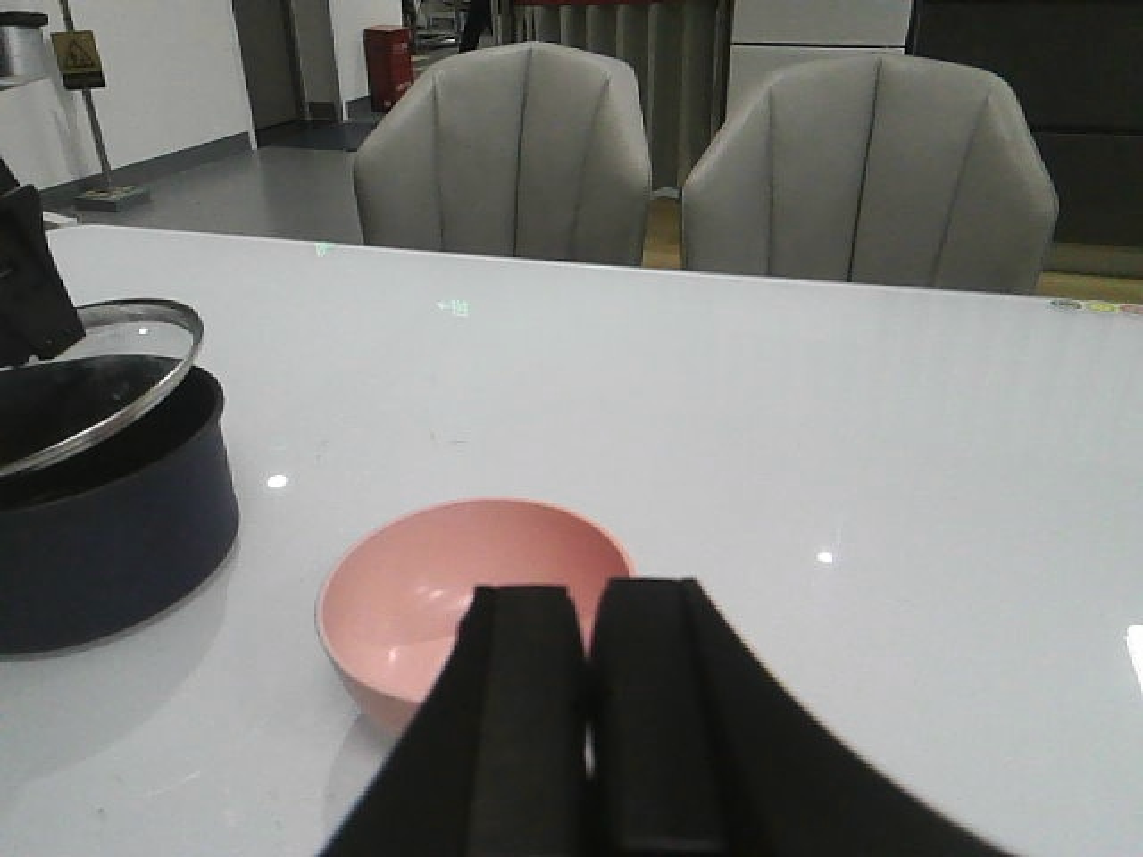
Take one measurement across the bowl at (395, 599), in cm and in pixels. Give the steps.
True size ≈ 12.9 cm
Opposite edges: (331, 657), (598, 528)
Apparent size = sqrt((598 - 331)^2 + (657 - 528)^2) = 297 px
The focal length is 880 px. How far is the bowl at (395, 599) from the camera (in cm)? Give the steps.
Depth = focal length * true size / apparent size = 880 * 12.9 / 297 = 38.2 cm
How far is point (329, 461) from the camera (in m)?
0.577
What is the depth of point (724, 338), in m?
0.744
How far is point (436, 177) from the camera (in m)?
1.368
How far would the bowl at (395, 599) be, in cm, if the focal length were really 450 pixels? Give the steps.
Depth = focal length * true size / apparent size = 450 * 12.9 / 297 = 19.5 cm
